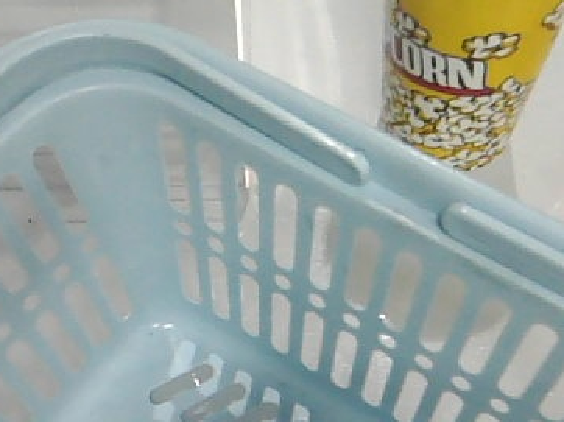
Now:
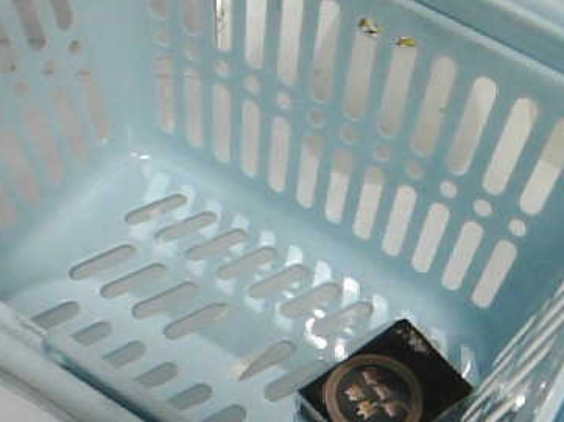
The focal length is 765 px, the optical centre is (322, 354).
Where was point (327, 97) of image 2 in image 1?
[364, 307]
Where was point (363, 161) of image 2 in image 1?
[405, 363]
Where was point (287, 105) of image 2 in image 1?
[321, 304]
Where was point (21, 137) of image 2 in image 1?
[35, 342]
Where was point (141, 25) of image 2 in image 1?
[160, 215]
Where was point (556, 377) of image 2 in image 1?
out of view
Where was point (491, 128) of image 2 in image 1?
[550, 367]
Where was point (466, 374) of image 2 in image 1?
out of view
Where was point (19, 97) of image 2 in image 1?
[31, 307]
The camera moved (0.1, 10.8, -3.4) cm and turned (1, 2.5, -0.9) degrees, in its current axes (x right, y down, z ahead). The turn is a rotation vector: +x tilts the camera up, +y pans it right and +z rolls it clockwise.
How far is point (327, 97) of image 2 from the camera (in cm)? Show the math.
In image 1: (364, 307)
Lens distortion: small
With the camera's turn undone = (364, 307) rotated by (-1, -2.5, 0.9) degrees = (331, 321)
Parallax in y = 321 - 97 = 224 px
Pixels from centre = 321 - 354 = -33 px
Depth = (focal length * move down - pixels from centre * move ahead) / parallax = (765 * 10.8 - (-33) * (-3.4)) / 224 = (8262 - 112.2) / 224 = 8149.8 / 224 = 36.4 cm
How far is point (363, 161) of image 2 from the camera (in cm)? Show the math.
In image 1: (405, 363)
Lens distortion: small
With the camera's turn undone = (405, 363) rotated by (-1, -2.5, 0.9) degrees = (371, 377)
Parallax in y = 377 - 161 = 216 px
Pixels from centre = 377 - 354 = 23 px
Depth = (focal length * move down - pixels from centre * move ahead) / parallax = (765 * 10.8 - 23 * (-3.4)) / 216 = (8262 - (-78.2)) / 216 = 8340.2 / 216 = 38.6 cm
